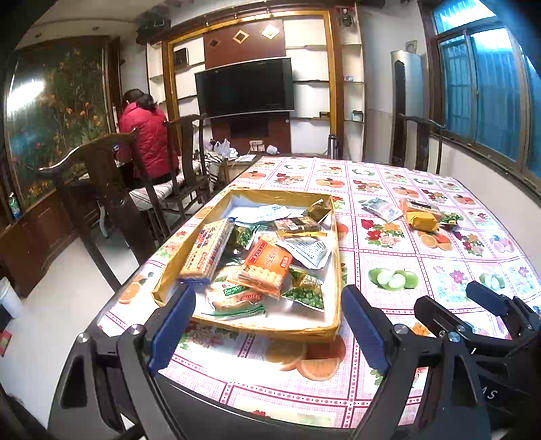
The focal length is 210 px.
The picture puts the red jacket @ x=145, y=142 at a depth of 1.09 meters.
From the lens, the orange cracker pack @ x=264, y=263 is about 0.27 meters away.
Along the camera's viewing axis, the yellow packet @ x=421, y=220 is 0.34 meters out.
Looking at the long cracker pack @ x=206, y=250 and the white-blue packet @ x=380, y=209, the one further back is the white-blue packet.
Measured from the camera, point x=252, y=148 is 2.56 meters away.
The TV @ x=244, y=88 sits 2.03 meters from the camera.
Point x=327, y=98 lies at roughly 2.00 meters from the camera.
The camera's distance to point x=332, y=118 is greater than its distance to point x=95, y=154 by 1.66 meters.
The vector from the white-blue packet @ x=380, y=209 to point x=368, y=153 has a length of 2.12 meters.
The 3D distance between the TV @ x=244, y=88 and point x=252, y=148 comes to 0.81 meters.
